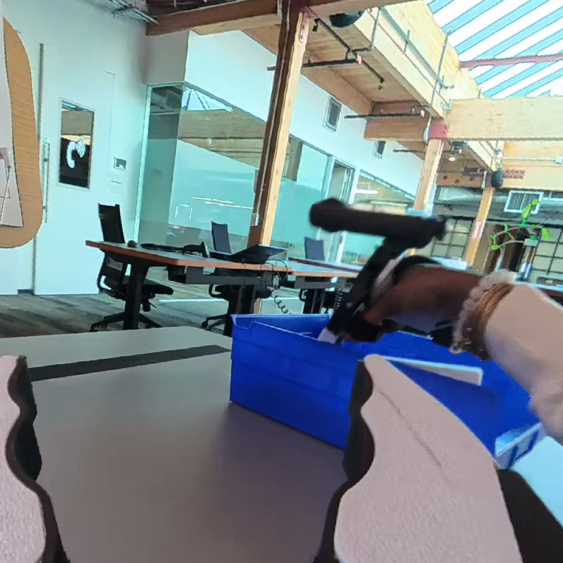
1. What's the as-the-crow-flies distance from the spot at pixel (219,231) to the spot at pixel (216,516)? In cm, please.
Best guess: 441.8 centimeters.
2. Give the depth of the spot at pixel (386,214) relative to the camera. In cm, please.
51.6 centimeters.
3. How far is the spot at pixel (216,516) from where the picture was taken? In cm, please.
Its depth is about 30.8 centimeters.
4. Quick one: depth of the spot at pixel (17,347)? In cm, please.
Looks like 63.1 centimeters.
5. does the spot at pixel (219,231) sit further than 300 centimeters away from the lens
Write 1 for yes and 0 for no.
1
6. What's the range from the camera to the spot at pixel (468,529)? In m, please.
0.074 meters or so.
